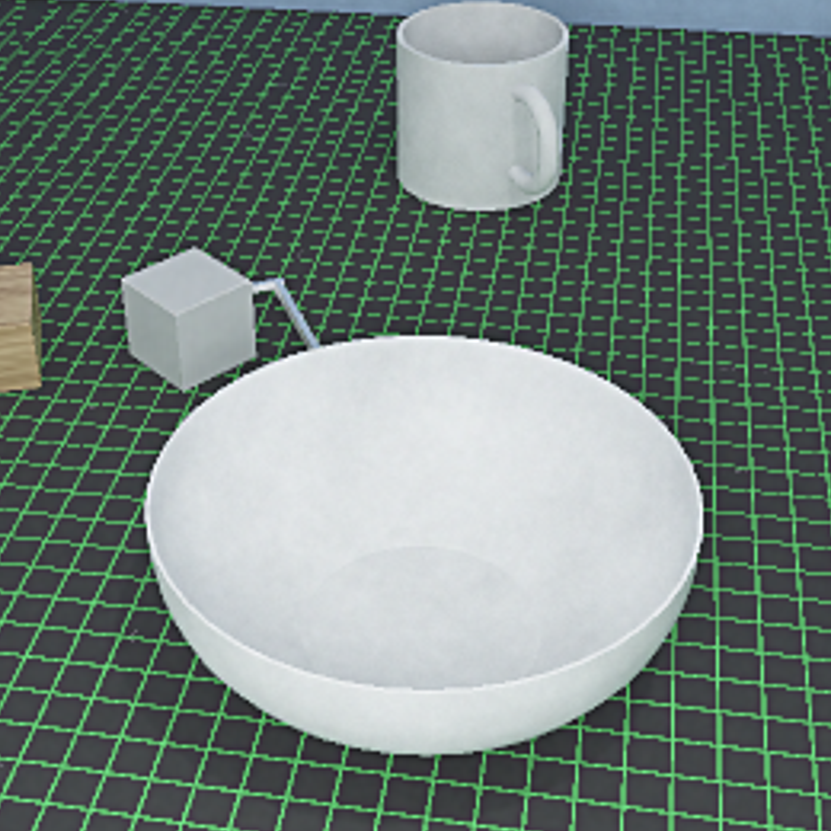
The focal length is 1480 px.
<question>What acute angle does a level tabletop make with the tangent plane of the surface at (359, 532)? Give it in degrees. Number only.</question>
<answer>28</answer>
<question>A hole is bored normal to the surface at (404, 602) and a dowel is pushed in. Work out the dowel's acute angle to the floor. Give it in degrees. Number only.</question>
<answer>90</answer>
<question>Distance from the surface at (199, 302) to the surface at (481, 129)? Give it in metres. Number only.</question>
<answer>0.20</answer>
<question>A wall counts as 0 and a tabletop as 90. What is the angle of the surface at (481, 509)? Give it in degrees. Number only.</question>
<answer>59</answer>
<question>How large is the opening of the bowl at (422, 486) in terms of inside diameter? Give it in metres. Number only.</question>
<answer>0.18</answer>
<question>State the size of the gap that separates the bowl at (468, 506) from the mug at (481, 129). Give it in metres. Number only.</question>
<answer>0.20</answer>
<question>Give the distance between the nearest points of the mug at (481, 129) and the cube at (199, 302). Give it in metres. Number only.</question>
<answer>0.16</answer>
